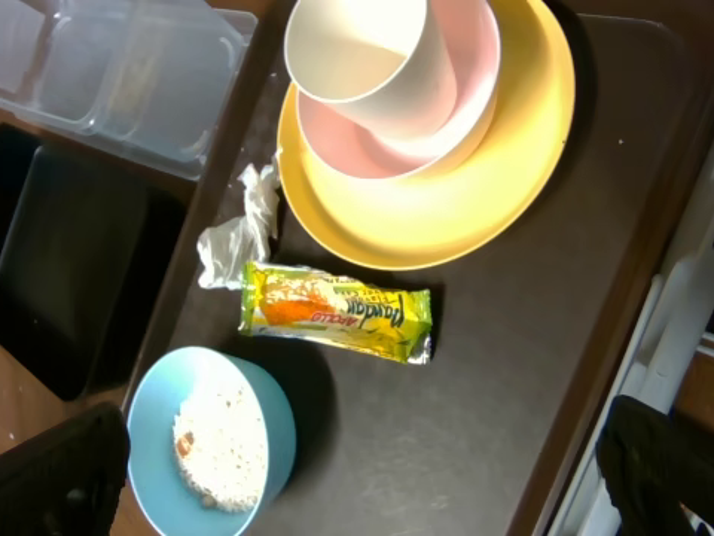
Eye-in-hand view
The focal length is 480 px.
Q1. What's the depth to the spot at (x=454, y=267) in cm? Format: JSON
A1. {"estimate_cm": 27.9}

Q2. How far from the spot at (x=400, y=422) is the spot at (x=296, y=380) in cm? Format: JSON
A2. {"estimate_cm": 7.7}

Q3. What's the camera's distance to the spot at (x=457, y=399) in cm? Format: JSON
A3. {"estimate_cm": 26.8}

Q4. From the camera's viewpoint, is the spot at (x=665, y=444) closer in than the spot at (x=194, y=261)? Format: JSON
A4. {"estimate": true}

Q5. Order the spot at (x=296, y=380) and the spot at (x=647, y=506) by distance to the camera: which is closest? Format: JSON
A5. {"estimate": "spot at (x=647, y=506)"}

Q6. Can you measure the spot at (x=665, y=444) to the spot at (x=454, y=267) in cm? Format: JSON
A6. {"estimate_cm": 20.5}

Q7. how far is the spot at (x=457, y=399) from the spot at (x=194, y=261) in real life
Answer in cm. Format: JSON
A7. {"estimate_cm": 22.4}

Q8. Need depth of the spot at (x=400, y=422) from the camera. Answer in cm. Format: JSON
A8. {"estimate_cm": 28.3}

